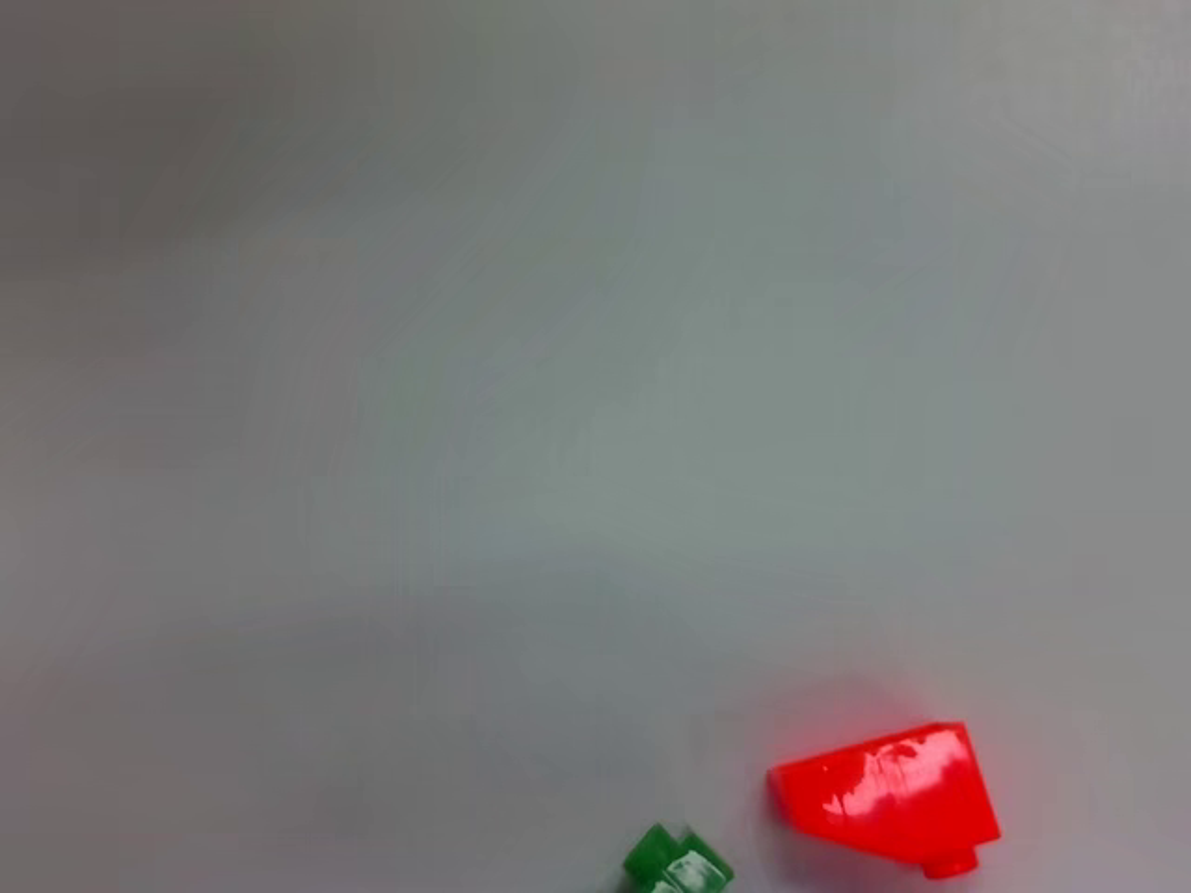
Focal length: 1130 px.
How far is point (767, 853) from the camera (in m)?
0.194
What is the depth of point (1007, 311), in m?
0.214
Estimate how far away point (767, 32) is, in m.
0.229
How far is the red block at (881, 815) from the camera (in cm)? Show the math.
Physical size ≈ 2.9 cm
Edges: (809, 835), (987, 787)
Apparent size = √((987 - 809)² + (835 - 787)²) = 184 px
Depth = focal length × physical size / apparent size = 1130 × 2.9 / 184 = 17.8 cm
